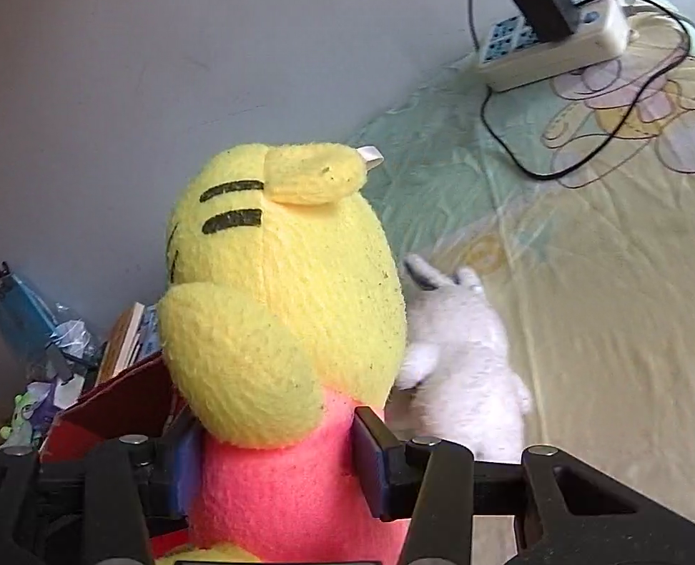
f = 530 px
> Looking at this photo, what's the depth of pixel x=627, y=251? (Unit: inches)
12.0 in
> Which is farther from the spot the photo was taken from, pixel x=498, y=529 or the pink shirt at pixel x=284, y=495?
pixel x=498, y=529
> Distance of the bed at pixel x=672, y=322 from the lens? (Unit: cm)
25.7 cm
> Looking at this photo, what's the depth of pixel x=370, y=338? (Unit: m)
0.135 m
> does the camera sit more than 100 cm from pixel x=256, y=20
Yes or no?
no
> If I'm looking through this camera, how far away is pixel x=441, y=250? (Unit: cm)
44.4 cm
